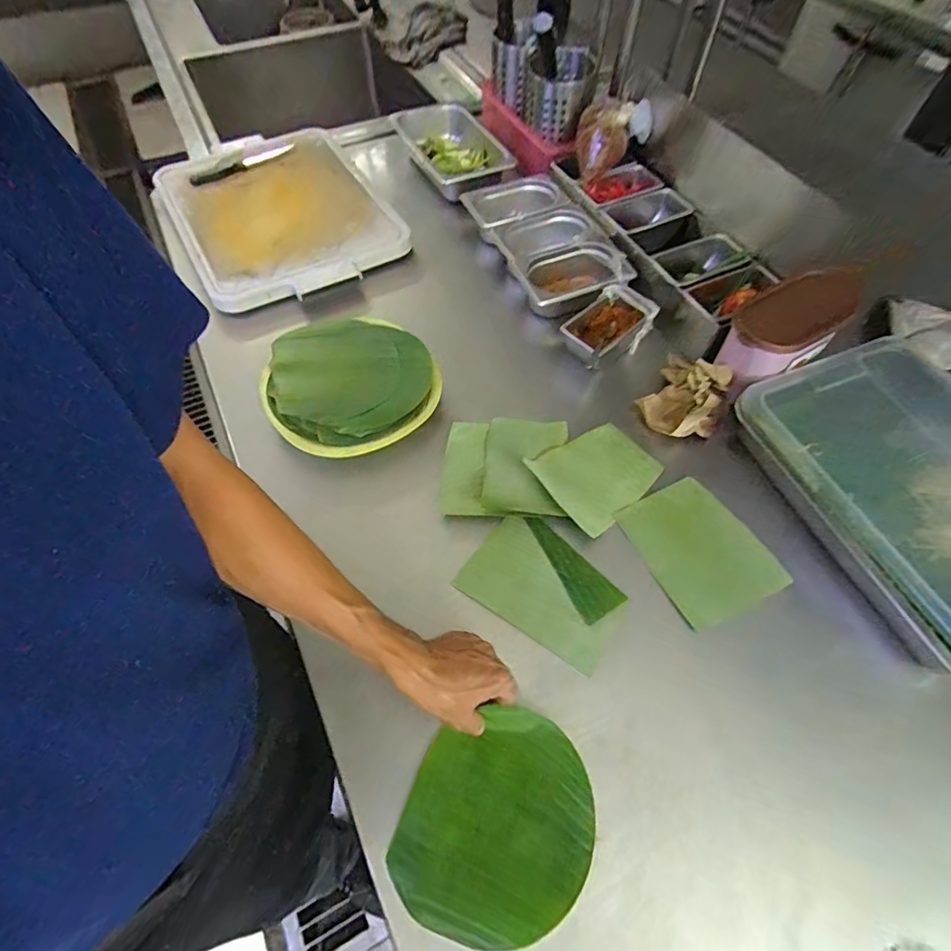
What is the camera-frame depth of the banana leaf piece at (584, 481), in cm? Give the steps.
Edges: (525, 459), (598, 537)
True span parallel to the image plane ≈ 13.7 cm
Span in pixels = √((598 - 525)² + (537 - 459)²) = 107 px
Focal length ≈ 520 px
Depth = focal length · true span / span in pixels = 520 · 13.7 / 107 = 66.6 cm
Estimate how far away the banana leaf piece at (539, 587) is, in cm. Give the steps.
Edges: (482, 542), (612, 629)
True span parallel to the image plane ≈ 18.2 cm
Span in pixels = √((612 - 482)² + (629 - 542)²) = 156 px
Depth = focal length · true span / span in pixels = 520 · 18.2 / 156 = 60.7 cm
